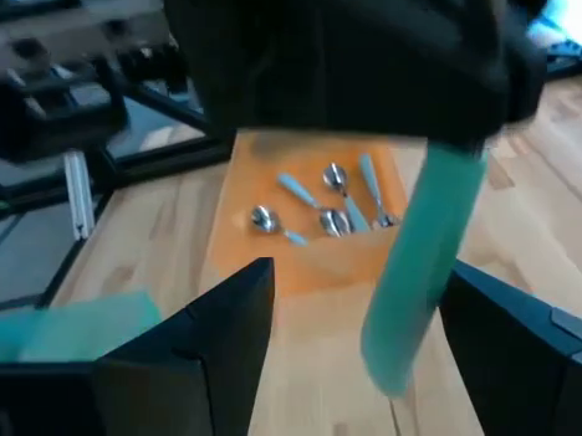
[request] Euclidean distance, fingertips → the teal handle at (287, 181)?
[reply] Distance is 42.5 cm.
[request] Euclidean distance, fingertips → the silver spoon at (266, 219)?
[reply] Distance is 37.2 cm.
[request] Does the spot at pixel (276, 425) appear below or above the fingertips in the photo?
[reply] In the photo, the spot at pixel (276, 425) is below the fingertips.
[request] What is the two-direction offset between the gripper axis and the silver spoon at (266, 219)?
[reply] Shift 8.1 cm to the left and 11.9 cm down.
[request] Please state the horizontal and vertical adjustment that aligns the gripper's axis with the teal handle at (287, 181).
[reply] The sideways and vertical offset from the gripper's axis to the teal handle at (287, 181) is 6.2 cm to the left and 9.5 cm down.
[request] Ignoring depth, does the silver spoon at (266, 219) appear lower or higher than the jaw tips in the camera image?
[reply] In the camera image, the silver spoon at (266, 219) appears higher than the jaw tips.
